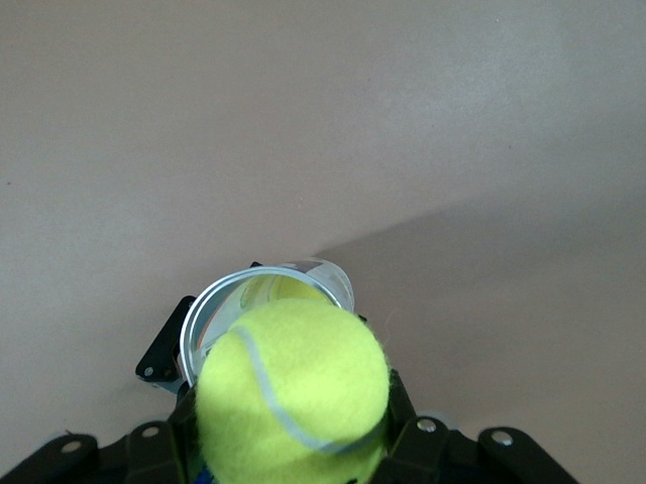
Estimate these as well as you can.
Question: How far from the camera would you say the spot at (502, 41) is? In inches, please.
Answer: 13.4 inches from the camera.

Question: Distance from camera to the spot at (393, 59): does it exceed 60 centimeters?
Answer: No.

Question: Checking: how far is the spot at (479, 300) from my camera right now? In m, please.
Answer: The spot at (479, 300) sits about 0.371 meters away.

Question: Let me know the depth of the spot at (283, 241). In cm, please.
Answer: About 37.2 centimeters.

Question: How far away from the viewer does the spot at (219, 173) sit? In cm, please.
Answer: Roughly 36.7 centimeters.

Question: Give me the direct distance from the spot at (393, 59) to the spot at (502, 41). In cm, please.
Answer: I'd say 9.6 centimeters.

